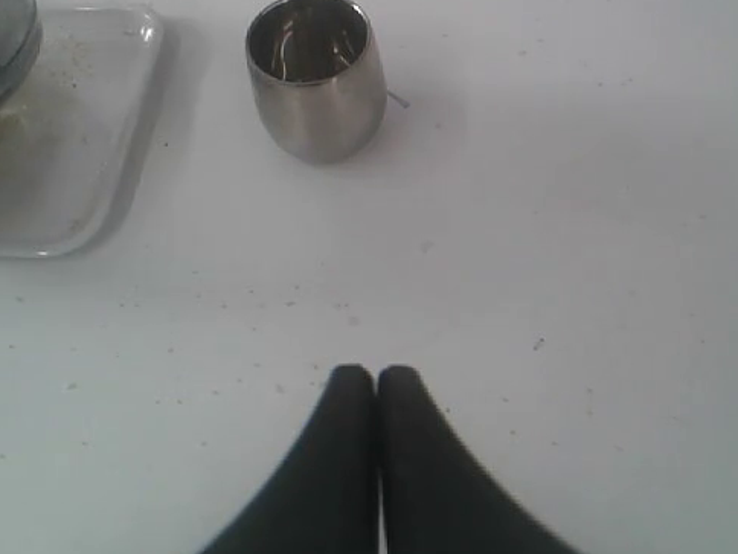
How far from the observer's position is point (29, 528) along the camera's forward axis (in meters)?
0.356

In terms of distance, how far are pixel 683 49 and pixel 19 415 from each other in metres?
0.438

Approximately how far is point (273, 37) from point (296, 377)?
0.187 meters

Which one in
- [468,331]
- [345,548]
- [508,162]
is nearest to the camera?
[345,548]

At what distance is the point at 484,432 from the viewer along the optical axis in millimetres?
362

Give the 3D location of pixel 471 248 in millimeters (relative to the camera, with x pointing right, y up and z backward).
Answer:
(56, 16, -411)

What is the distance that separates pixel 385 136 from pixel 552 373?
6.82 inches

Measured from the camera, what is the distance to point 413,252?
412 mm

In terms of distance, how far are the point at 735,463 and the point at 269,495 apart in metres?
0.326

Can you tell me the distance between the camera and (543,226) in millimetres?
414

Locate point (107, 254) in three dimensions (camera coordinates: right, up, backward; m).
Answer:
(-0.148, 0.013, -0.425)

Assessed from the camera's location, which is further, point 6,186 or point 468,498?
point 6,186

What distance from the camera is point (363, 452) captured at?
3.61 inches

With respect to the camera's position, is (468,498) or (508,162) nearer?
(468,498)

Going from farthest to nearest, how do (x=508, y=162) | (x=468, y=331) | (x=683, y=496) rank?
(x=508, y=162), (x=468, y=331), (x=683, y=496)

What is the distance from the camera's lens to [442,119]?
456mm

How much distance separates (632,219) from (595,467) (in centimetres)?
13.9

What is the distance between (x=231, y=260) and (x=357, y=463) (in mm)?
339

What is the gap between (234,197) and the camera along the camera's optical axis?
438mm

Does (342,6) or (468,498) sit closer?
(468,498)

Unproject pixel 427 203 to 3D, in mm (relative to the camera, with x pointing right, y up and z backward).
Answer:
(34, 42, -427)

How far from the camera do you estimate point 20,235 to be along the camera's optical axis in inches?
17.06

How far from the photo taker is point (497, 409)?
14.44 inches
